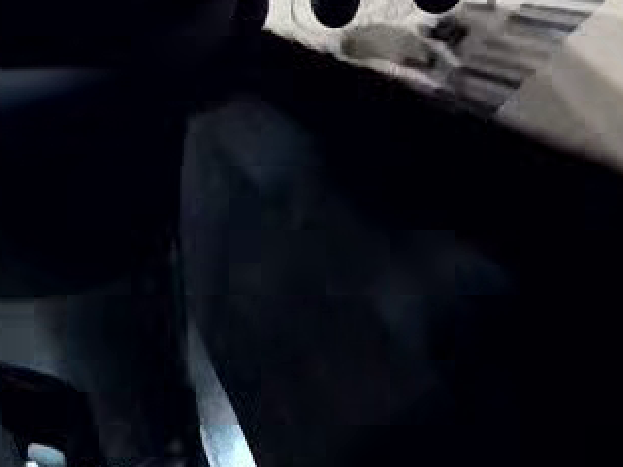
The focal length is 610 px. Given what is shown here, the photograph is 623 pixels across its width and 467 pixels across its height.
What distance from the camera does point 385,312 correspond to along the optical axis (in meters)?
0.121

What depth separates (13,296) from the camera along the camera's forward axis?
0.063 m

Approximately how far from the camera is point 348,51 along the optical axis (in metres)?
0.159

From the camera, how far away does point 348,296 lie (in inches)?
4.95

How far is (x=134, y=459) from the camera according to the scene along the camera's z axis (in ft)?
0.271

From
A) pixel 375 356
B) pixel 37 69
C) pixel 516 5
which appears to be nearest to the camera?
pixel 37 69

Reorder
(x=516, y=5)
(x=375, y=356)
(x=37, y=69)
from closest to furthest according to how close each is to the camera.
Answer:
(x=37, y=69) → (x=375, y=356) → (x=516, y=5)

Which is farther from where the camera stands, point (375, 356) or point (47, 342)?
point (375, 356)

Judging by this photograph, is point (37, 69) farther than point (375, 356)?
No

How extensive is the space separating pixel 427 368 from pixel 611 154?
0.051 metres

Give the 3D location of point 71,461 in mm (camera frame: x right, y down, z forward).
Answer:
(-31, 29, 79)

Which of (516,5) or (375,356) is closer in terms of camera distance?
(375,356)

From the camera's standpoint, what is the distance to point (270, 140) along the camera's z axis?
156mm

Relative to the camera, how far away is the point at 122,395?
0.248 feet

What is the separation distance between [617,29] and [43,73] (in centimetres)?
11.9

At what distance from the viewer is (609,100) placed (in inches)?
4.76

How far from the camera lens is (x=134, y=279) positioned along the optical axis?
0.224 feet

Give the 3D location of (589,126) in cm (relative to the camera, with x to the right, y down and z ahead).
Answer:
(5.2, -2.1, 12.0)

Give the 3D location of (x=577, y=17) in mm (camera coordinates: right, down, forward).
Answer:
(57, -47, 133)
